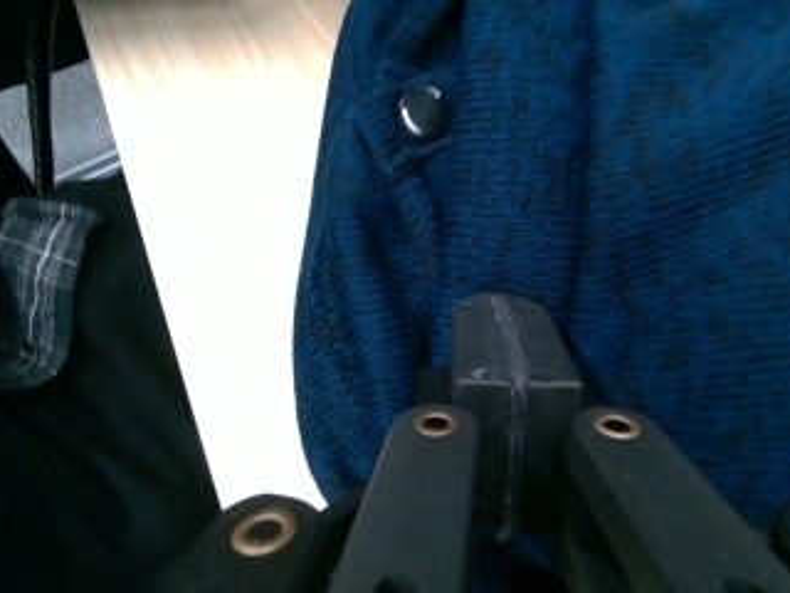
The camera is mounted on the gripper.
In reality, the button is 12 millimeters wide.
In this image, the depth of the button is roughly 128 millimeters.
